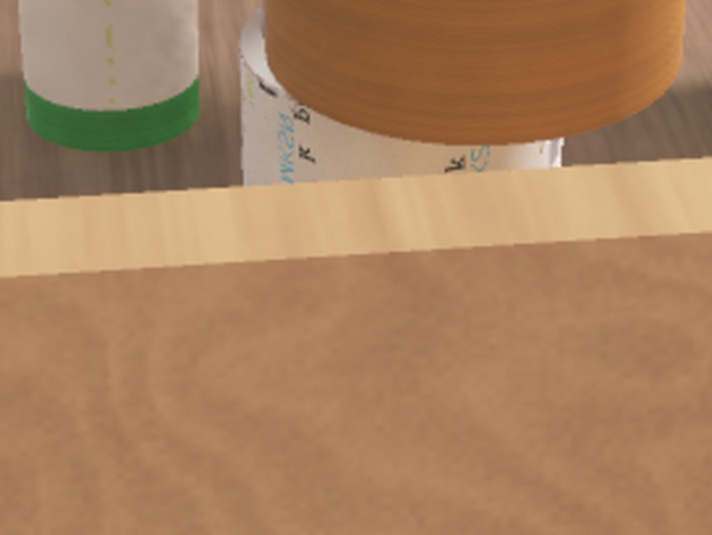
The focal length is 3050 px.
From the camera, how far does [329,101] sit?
58.2 centimetres

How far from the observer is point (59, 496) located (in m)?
0.410

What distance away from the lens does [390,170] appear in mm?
600

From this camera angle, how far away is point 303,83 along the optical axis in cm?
58.6

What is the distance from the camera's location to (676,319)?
1.336ft

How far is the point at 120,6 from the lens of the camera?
0.954m
